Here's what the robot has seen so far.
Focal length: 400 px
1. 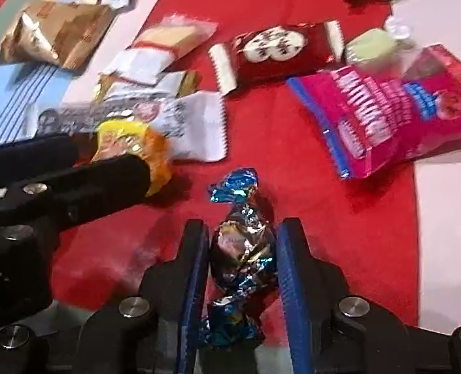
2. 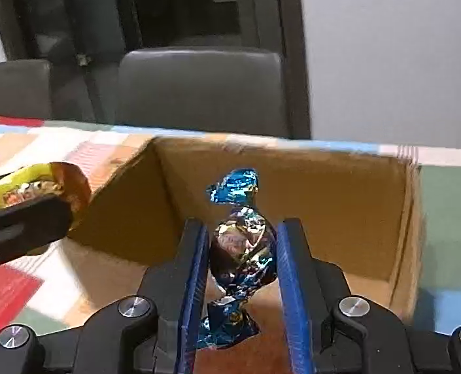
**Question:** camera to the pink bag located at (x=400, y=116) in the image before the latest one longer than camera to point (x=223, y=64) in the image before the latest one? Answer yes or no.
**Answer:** no

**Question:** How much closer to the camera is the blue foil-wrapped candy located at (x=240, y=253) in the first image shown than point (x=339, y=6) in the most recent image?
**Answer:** 104.7 centimeters

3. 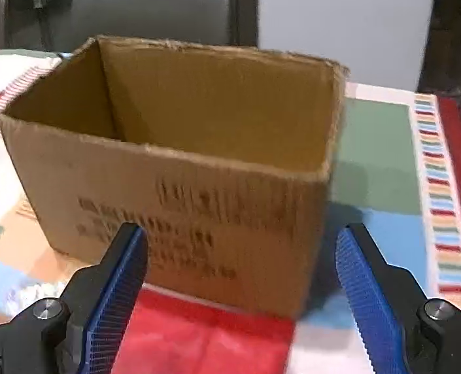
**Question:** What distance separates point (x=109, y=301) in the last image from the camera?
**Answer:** 9.3 centimeters

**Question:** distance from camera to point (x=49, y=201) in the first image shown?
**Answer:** 10.3 centimeters

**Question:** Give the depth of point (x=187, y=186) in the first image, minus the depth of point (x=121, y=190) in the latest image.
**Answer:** -8.1 centimeters

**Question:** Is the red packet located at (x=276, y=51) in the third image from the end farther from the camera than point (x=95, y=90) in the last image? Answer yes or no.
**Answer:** no

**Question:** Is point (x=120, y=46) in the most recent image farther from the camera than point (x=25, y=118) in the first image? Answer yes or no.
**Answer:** yes

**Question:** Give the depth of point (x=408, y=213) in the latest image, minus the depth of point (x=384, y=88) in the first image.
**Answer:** 24.2 centimeters

